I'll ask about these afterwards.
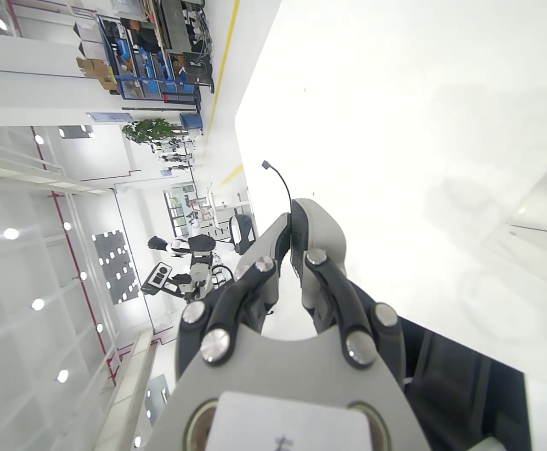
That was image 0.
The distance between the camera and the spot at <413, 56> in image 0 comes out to 0.20 m.
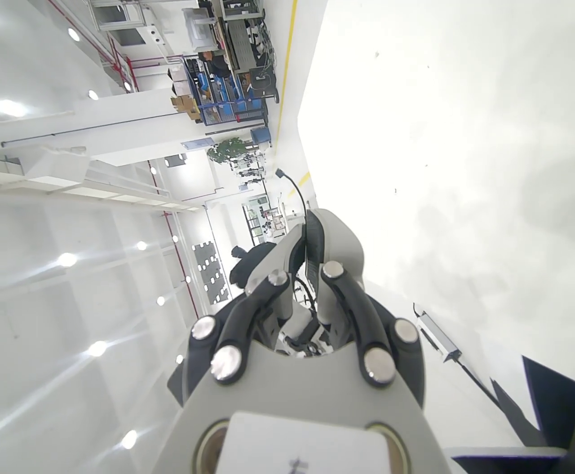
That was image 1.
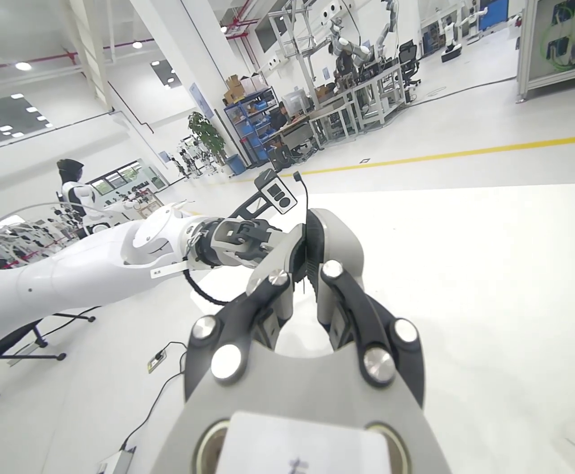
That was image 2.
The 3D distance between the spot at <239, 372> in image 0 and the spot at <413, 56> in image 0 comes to 0.30 m.
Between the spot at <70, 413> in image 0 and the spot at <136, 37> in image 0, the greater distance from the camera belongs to the spot at <70, 413> in image 0.
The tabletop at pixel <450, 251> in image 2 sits 0.38 m from the camera.
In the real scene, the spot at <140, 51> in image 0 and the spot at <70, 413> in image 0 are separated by 7.68 m, point to point.
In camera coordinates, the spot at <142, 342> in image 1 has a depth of 4.75 m.
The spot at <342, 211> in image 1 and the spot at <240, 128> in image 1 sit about 5.61 m from each other.
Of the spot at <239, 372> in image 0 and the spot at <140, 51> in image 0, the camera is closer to the spot at <239, 372> in image 0.
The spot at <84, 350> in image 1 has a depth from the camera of 3.86 m.
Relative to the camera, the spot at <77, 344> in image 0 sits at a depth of 4.72 m.
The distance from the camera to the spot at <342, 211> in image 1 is 0.58 m.
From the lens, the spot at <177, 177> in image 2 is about 6.46 m away.
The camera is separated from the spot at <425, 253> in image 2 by 0.40 m.
